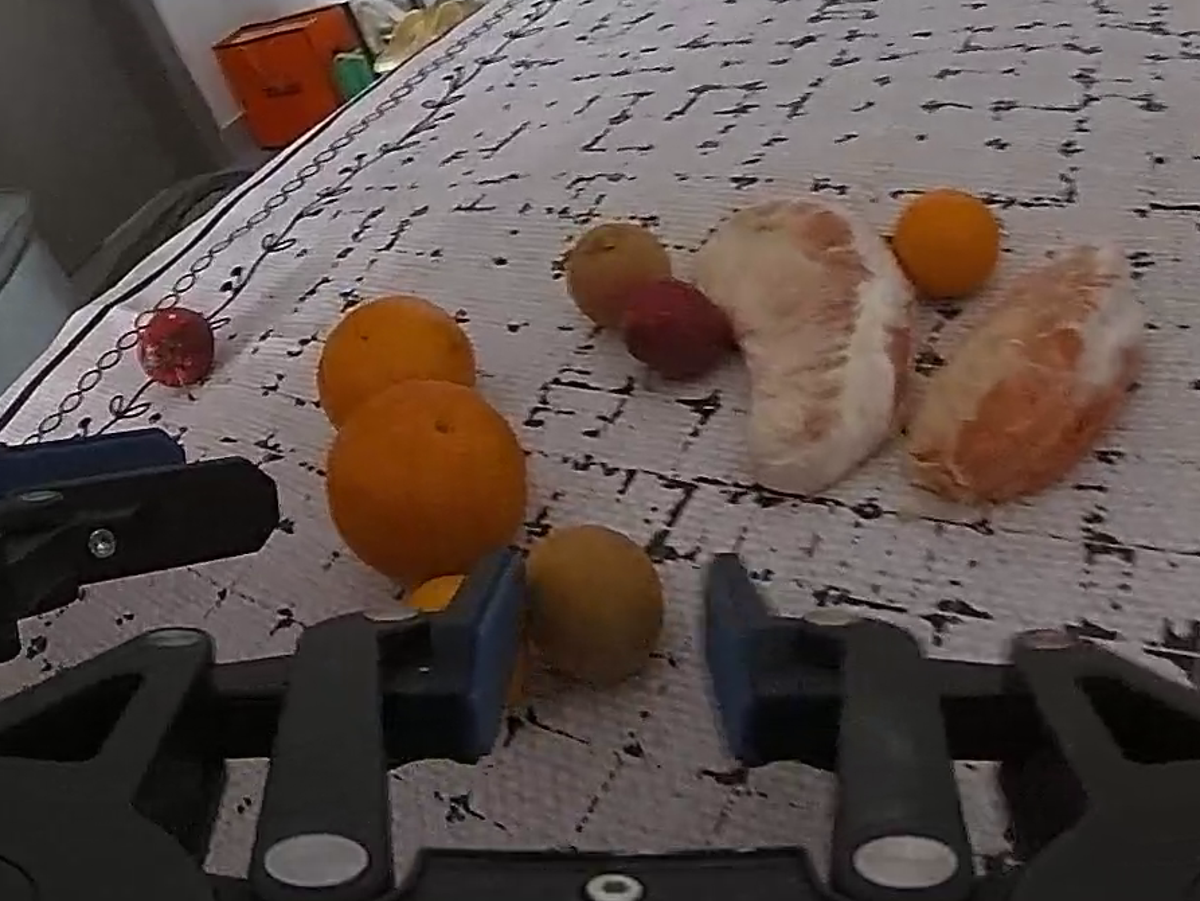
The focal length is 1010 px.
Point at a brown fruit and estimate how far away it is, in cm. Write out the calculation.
Pixel: (598, 611)
Endpoints: (594, 525), (594, 690)
Span in the image = 690 - 525 = 165 px
Real span ≈ 2.9 cm
Distance from the camera = focal length · real span / span in the image = 1010 · 2.9 / 165 = 17.8 cm
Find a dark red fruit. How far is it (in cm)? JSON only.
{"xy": [679, 324], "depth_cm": 22.2}
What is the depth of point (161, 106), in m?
2.63
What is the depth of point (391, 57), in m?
2.12
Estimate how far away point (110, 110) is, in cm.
250.0
